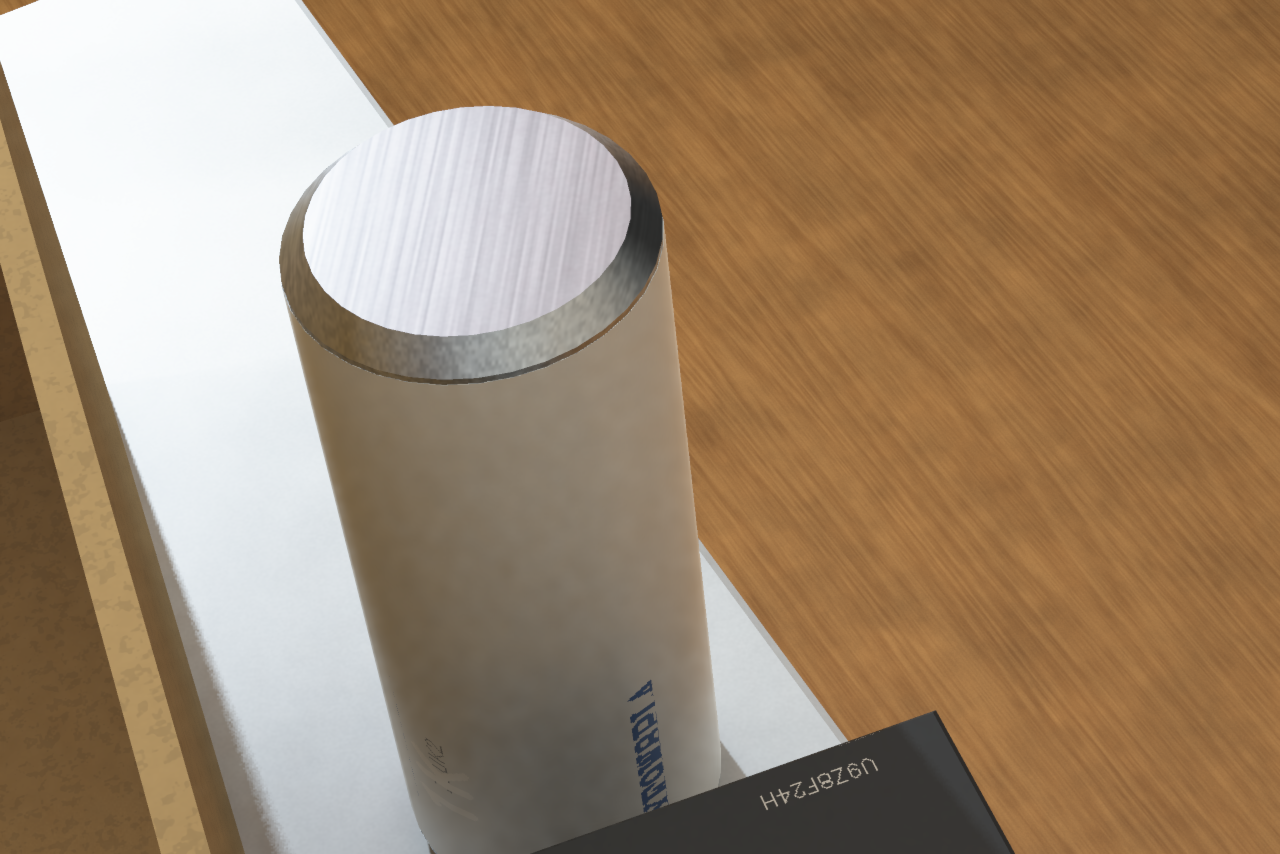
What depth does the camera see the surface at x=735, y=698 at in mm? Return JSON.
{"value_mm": 501}

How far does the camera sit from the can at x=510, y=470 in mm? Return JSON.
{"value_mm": 392}

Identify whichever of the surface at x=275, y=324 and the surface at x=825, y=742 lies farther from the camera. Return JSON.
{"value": "surface at x=275, y=324"}

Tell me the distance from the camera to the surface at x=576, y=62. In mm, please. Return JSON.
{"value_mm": 1878}

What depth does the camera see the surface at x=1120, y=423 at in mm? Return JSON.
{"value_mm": 1631}

